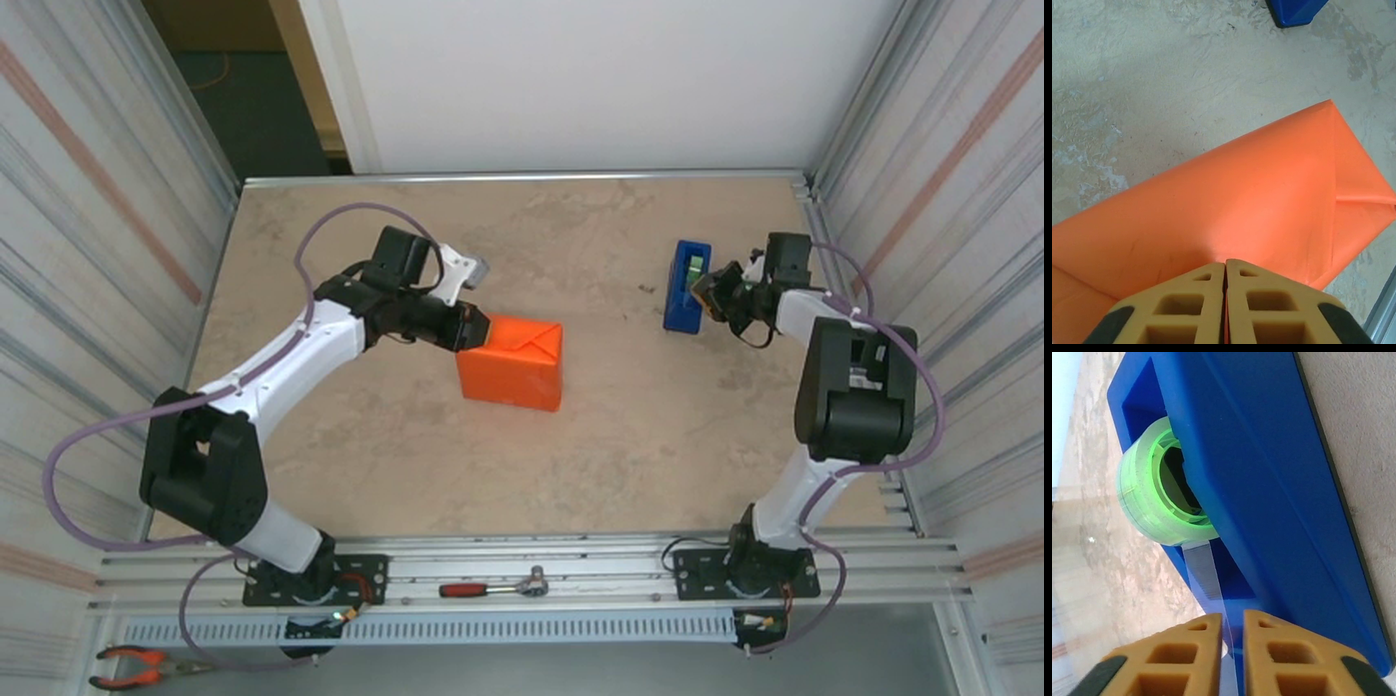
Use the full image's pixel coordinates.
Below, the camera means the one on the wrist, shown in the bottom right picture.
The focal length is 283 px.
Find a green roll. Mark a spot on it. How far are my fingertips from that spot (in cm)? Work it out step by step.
Where the fingertips would meet: pixel (1234, 623), depth: about 9.4 cm
Green roll: pixel (1159, 495), depth: about 8.6 cm
Ahead = object depth - fingertip depth = 8.6 - 9.4 = -0.8 cm
Right of the fingertips: about -2.3 cm
Down from the fingertips: about -4.2 cm
Straight-line distance = sqrt(ahead^2 + right^2 + down^2) = sqrt((-0.8)^2 + (-2.3)^2 + (-4.2)^2) = 4.9 cm
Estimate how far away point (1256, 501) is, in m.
0.09
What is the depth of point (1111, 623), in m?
0.41
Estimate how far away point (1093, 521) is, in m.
0.39
